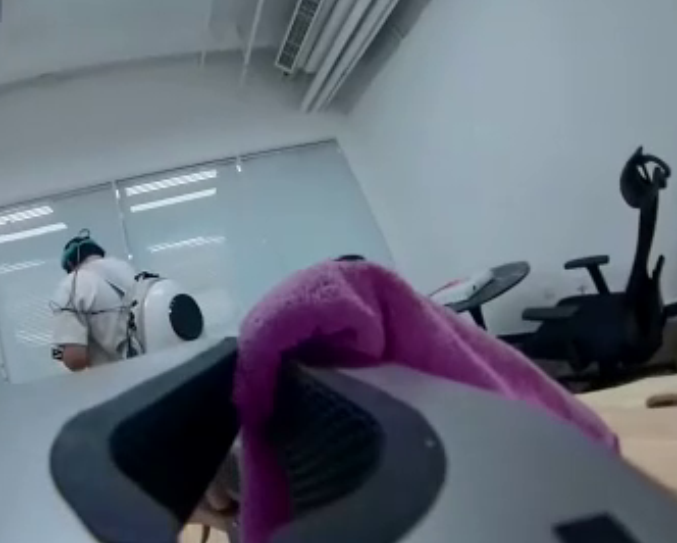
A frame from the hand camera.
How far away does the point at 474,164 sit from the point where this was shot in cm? The camera is 209 centimetres from the point at 474,164.
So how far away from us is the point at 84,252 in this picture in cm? It's roughly 106 centimetres from the lens.
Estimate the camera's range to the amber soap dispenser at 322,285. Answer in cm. I don't see the amber soap dispenser anywhere in the frame.
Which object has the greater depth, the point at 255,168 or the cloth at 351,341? The point at 255,168 is more distant.
